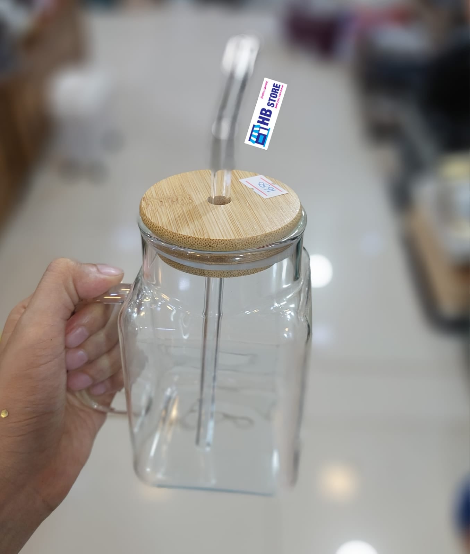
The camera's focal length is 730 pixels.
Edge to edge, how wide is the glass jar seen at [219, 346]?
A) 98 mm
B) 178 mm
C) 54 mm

A

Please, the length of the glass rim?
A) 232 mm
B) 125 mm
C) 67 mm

C

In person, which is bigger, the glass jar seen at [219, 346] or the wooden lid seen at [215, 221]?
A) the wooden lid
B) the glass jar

B

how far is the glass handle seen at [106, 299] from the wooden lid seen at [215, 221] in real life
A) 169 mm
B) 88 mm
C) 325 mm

B

